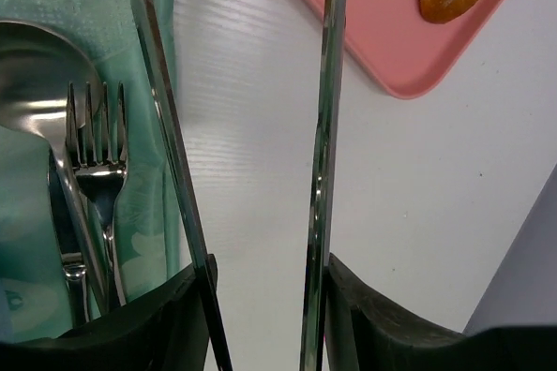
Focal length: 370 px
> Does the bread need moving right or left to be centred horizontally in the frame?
Left
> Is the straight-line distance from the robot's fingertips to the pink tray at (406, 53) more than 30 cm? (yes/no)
No
